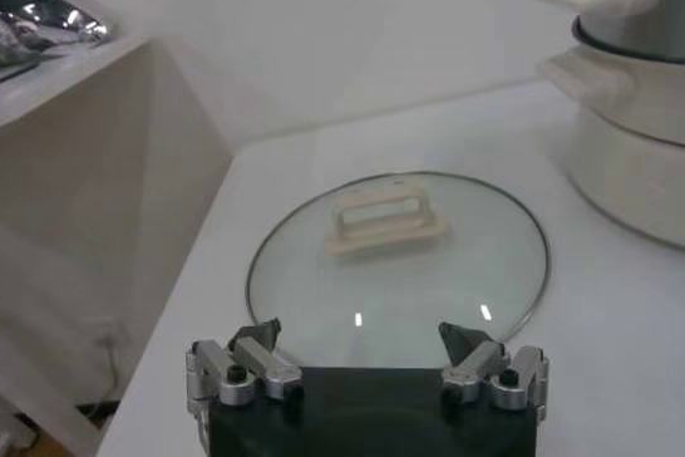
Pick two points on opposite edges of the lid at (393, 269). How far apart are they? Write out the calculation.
Real span ≈ 27.8 cm
Opposite edges: (250, 269), (548, 269)
Span in pixels = 548 - 250 = 298 px
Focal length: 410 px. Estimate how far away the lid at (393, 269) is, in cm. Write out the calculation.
Depth = focal length × real span / span in pixels = 410 × 27.8 / 298 = 38.2 cm
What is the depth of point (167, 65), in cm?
63.9
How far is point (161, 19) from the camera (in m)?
0.599
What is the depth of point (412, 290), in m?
0.353
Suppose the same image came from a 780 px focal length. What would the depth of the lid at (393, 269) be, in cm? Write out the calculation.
Depth = focal length × real span / span in pixels = 780 × 27.8 / 298 = 72.8 cm
